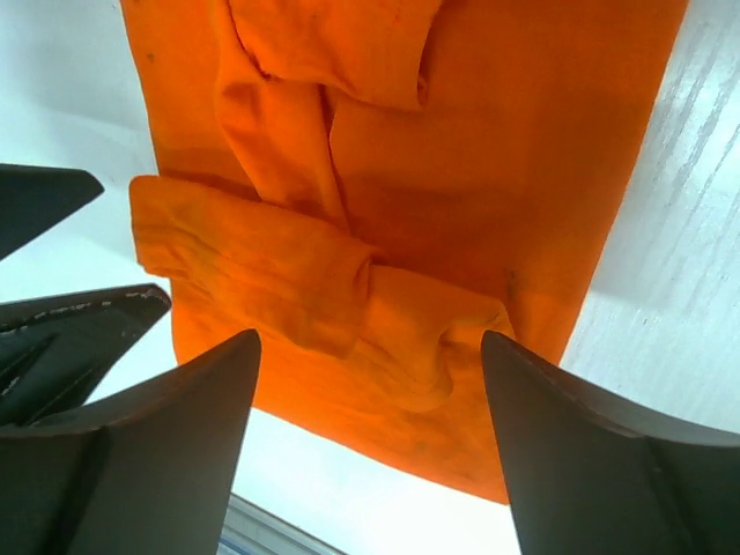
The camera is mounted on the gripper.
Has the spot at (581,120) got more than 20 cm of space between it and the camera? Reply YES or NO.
NO.
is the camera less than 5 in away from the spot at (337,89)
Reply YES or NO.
NO.
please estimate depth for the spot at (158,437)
Somewhere near 7.9 cm.
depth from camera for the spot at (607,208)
16.3 cm or so.
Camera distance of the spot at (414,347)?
About 18.0 cm.
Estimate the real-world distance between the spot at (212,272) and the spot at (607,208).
It comes to 16.6 cm.
